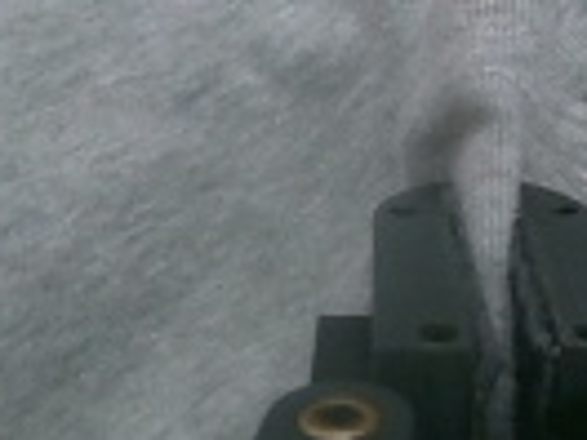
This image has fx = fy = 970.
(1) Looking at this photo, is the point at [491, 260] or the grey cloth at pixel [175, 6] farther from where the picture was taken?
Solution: The grey cloth at pixel [175, 6].
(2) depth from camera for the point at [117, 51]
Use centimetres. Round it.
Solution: 13 cm.
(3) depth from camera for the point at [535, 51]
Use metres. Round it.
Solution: 0.14 m.
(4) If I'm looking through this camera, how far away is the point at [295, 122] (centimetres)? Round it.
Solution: 13 cm.
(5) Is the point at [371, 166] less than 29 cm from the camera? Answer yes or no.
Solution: Yes.
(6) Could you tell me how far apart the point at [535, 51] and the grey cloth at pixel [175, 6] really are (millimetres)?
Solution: 52 mm.
